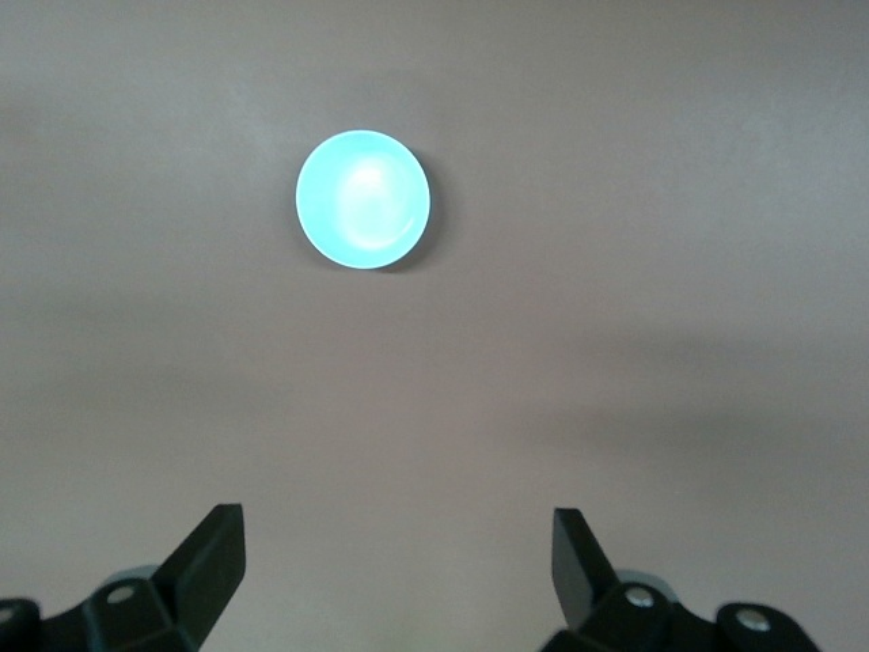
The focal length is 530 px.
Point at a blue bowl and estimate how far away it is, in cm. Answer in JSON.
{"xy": [363, 200], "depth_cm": 49.0}
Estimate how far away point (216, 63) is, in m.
0.48
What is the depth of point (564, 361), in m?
0.52
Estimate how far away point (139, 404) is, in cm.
56.1
